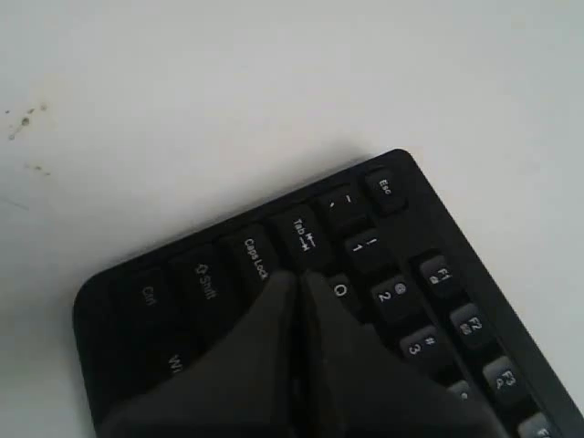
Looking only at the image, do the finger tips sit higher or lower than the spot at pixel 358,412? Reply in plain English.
The finger tips are higher in the image.
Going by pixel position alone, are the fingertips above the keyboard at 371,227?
No.
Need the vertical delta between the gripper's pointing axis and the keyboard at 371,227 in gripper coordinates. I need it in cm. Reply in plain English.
In the wrist camera image, the vertical offset of the keyboard at 371,227 from the gripper's pointing line is 0.6 centimeters up.
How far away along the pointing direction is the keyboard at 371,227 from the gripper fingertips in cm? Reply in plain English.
The approach depth from the fingertips to the keyboard at 371,227 is about 5.2 centimeters.
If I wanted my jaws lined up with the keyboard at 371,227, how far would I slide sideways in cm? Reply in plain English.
The lateral offset of the keyboard at 371,227 from the gripper fingertips is 2.9 centimeters right.
